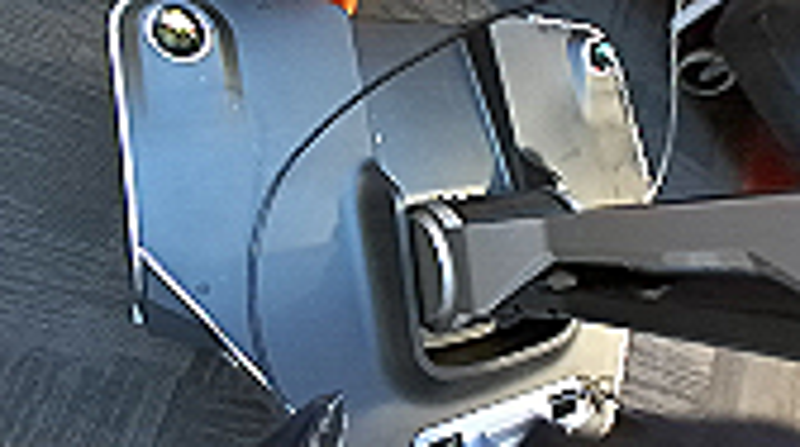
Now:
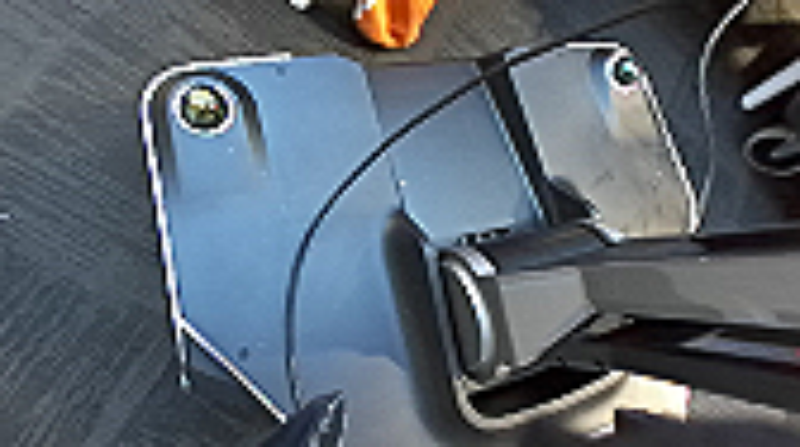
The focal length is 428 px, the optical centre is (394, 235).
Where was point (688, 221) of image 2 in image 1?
[642, 201]
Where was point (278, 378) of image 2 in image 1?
[240, 318]
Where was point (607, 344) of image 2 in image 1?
[561, 296]
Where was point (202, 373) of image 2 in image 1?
[160, 306]
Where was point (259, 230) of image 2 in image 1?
[228, 166]
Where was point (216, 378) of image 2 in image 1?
[175, 311]
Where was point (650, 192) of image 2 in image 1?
[611, 172]
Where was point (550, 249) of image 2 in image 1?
[515, 209]
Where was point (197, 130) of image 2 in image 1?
[169, 54]
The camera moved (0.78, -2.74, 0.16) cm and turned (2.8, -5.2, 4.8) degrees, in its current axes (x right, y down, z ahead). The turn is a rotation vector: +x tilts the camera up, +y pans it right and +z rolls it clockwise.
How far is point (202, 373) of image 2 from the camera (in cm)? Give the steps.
In image 1: (160, 306)
Lens distortion: small
Corrected for the turn = (160, 306) rotated by (-2.8, 5.2, -4.8) degrees = (213, 341)
Parallax in y = 341 - 373 = -32 px
Pixels from centre = 341 - 235 = 106 px
Depth = (focal length * move down - pixels from centre * move ahead) / parallax = (428 * (-2.74) - 106 * 0.16) / (-32) = (-1172.72 - 16.96) / (-32) = -1189.68 / (-32) = 37.2 cm
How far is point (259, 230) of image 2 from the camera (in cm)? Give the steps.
In image 1: (228, 166)
Lens distortion: small
Corrected for the turn = (228, 166) rotated by (-2.8, 5.2, -4.8) degrees = (268, 201)
Parallax in y = 201 - 230 = -29 px
Pixels from centre = 201 - 235 = -34 px
Depth = (focal length * move down - pixels from centre * move ahead) / parallax = (428 * (-2.74) - (-34) * 0.16) / (-29) = (-1172.72 - (-5.44)) / (-29) = -1167.28 / (-29) = 40.3 cm
